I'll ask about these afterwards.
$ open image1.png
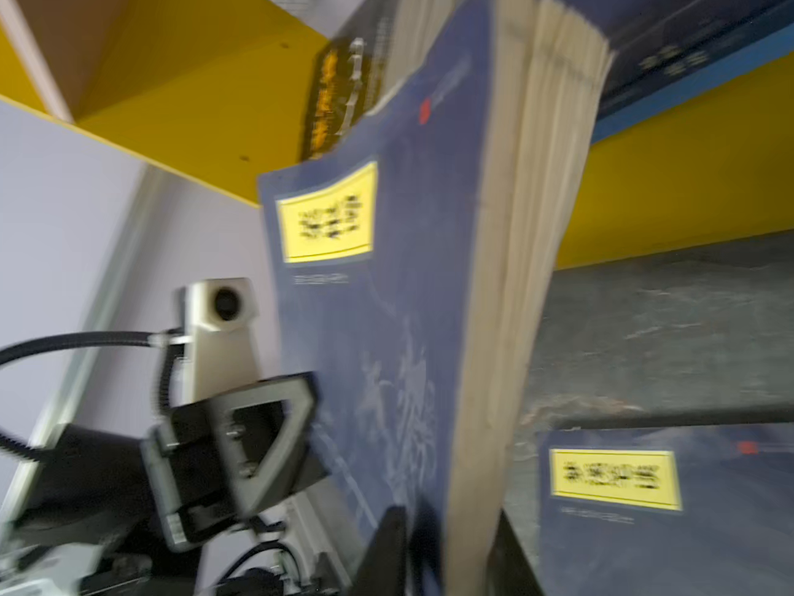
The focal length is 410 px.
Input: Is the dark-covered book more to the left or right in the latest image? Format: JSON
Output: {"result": "right"}
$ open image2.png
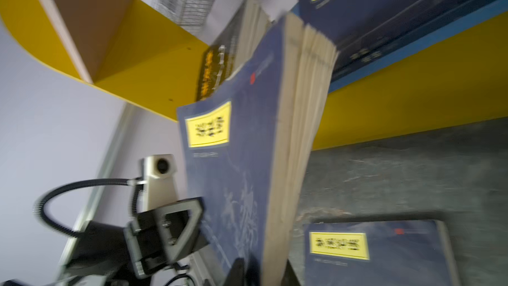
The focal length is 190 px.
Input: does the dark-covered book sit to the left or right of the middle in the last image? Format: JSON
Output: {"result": "right"}
